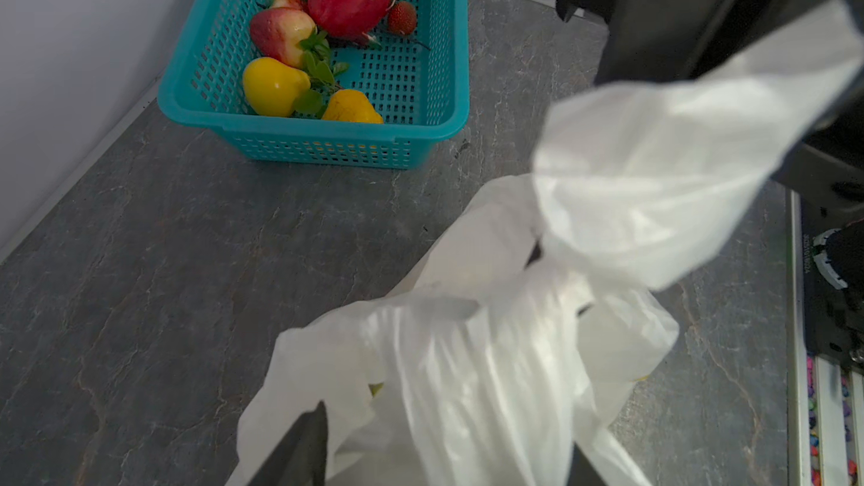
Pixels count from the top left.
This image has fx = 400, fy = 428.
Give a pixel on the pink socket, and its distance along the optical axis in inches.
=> Not in frame
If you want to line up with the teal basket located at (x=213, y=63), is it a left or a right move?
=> left
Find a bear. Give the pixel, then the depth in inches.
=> No bear in this image
